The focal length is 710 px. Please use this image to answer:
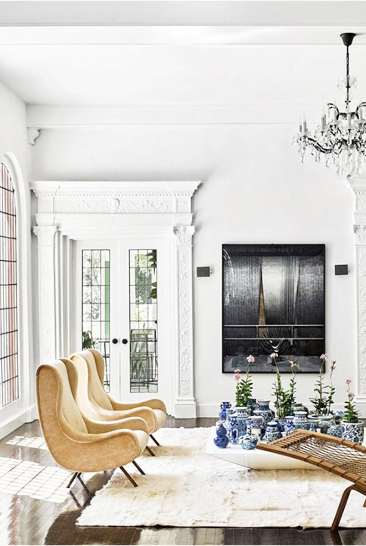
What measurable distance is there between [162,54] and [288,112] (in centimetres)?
231

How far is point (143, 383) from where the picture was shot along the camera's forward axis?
8.68 metres

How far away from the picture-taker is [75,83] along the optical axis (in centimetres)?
754

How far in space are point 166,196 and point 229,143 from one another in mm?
996

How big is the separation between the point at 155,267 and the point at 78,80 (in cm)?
247

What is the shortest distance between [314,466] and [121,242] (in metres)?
3.97

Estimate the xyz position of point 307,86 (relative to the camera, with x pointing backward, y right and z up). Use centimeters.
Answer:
(-771, 136, 203)

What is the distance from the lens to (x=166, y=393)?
8672 mm

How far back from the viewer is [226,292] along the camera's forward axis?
8461 millimetres

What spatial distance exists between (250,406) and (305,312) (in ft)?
7.71

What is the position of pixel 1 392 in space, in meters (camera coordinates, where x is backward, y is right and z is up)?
(-7.59, -1.95, -1.28)

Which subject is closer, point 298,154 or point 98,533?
point 98,533

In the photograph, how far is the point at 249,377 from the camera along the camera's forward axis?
828 cm

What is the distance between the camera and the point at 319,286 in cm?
844

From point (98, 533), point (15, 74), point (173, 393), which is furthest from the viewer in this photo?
point (173, 393)

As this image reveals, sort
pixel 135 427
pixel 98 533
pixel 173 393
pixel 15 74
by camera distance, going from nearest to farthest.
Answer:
pixel 98 533 → pixel 135 427 → pixel 15 74 → pixel 173 393

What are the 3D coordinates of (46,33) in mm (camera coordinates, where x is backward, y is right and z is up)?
(-4613, -891, 1562)

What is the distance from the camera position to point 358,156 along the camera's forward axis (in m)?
5.84

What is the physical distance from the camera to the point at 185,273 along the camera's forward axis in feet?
27.7

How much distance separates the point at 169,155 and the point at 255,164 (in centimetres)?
104

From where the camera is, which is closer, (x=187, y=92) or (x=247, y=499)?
(x=247, y=499)

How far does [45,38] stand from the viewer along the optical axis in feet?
15.5
